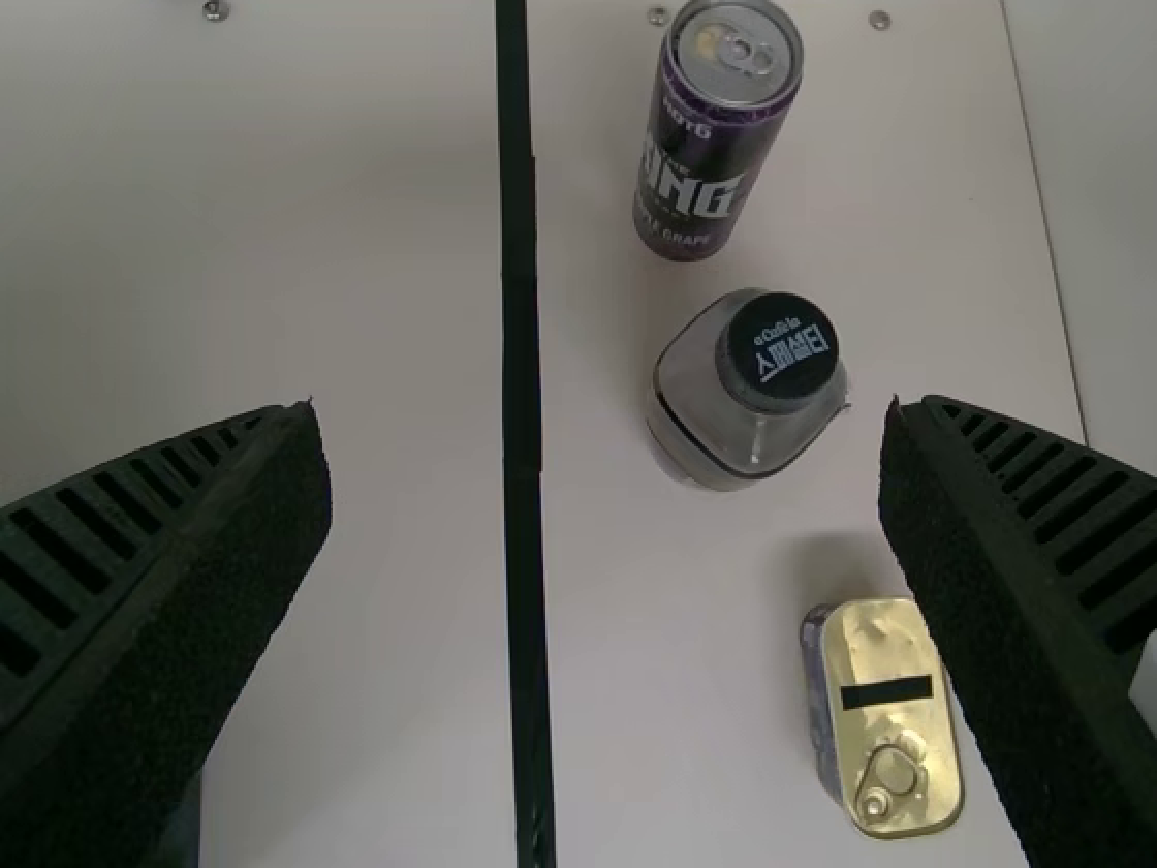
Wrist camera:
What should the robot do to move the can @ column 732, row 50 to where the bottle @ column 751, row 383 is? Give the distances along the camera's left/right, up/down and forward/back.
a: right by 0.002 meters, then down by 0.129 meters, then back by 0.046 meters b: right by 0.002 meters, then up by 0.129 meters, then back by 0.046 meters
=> a
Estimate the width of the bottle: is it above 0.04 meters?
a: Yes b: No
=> a
